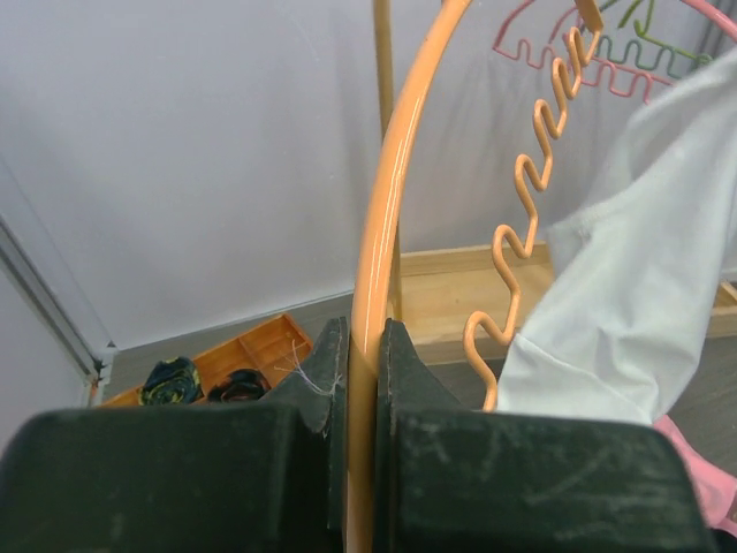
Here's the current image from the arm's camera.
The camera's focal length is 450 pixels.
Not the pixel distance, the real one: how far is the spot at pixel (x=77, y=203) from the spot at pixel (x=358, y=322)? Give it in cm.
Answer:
68.2
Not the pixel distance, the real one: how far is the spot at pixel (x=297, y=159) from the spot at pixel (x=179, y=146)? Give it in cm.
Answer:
17.4
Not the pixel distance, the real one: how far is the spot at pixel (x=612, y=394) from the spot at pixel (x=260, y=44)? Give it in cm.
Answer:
58.9
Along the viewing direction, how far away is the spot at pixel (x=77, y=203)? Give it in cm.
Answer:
64.9
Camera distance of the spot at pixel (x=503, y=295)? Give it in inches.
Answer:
32.3
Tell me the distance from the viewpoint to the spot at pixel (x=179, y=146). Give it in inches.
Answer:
25.5
